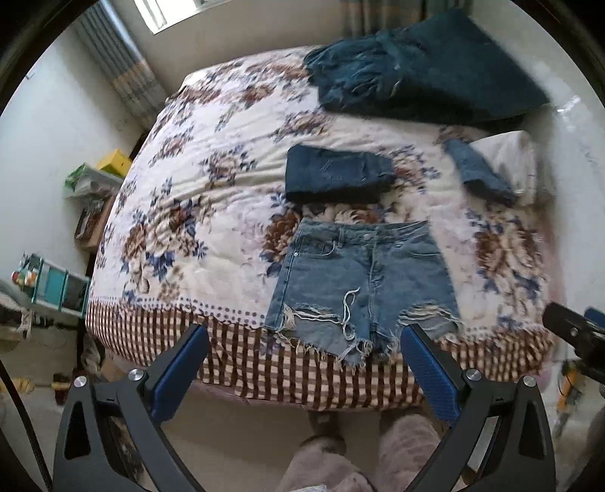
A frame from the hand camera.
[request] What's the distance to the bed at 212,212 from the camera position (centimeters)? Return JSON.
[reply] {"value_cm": 80.2}
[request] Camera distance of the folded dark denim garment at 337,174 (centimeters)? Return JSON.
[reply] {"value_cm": 75.3}
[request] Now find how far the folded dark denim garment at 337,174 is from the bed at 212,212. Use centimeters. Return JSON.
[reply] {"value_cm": 46.4}
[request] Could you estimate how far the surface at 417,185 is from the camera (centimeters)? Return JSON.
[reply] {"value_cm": 73.2}
